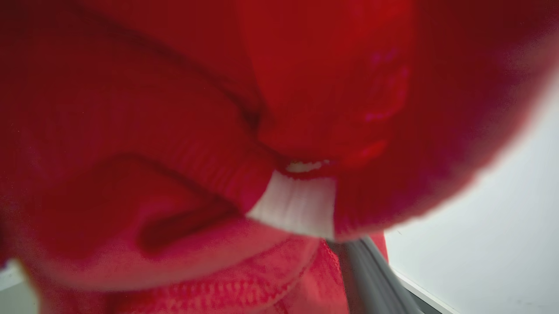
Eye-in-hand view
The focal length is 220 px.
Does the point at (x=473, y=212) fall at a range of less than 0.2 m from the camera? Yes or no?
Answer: No
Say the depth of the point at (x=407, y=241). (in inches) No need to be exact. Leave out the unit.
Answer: 24
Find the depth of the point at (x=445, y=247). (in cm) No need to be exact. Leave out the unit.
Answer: 53
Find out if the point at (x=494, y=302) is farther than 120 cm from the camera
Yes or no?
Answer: No
